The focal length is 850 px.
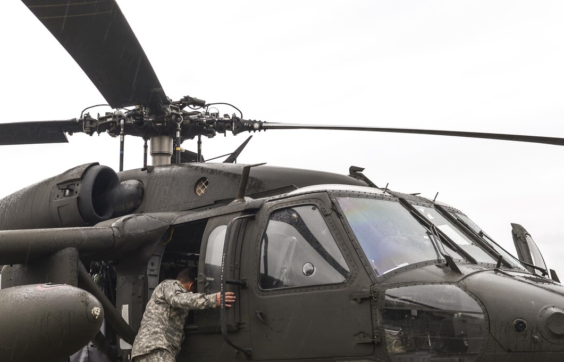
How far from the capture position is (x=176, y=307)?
698 cm

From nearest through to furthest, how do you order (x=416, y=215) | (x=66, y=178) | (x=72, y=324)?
(x=72, y=324) < (x=416, y=215) < (x=66, y=178)

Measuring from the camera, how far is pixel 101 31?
22.8 feet

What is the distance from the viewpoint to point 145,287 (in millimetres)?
8002

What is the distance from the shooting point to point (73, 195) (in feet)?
26.8

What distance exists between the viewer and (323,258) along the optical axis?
6.68 m

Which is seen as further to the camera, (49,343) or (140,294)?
(140,294)

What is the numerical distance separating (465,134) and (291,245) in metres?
1.96

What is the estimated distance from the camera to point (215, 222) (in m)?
7.51

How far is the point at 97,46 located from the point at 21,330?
2.57 metres

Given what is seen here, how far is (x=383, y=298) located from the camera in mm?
6243

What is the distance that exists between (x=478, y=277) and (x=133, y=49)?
3450 millimetres

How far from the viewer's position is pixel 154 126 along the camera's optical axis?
894 centimetres

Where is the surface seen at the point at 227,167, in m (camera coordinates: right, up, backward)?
(-0.51, 0.12, -8.00)

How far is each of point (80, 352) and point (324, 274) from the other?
3.37 meters

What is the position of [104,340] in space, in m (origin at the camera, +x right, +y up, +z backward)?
(-1.66, -1.50, -7.89)

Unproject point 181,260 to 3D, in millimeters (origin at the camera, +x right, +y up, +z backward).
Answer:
(-987, -782, -8321)

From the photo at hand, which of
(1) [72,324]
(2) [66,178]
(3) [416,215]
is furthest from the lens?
(2) [66,178]

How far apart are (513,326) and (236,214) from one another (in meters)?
2.49

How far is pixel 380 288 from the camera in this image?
6.29 metres

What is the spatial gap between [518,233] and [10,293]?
4490 millimetres

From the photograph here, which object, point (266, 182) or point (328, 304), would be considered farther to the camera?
point (266, 182)

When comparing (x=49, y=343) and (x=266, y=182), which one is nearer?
(x=49, y=343)
